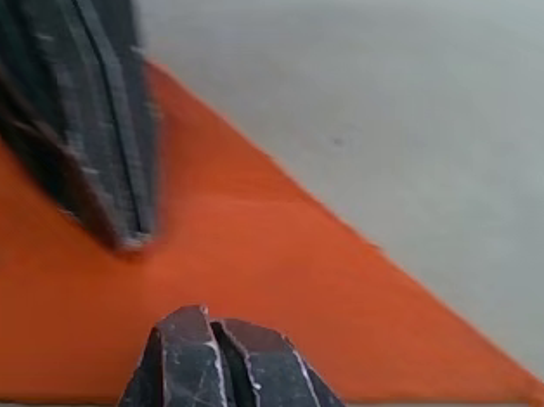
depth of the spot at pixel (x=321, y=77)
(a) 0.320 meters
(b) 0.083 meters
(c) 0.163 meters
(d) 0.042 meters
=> (c) 0.163 meters
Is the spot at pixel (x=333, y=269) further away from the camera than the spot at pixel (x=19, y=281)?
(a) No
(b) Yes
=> (b) Yes
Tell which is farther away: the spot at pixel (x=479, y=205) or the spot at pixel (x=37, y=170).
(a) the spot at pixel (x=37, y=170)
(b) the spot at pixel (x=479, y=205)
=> (b) the spot at pixel (x=479, y=205)
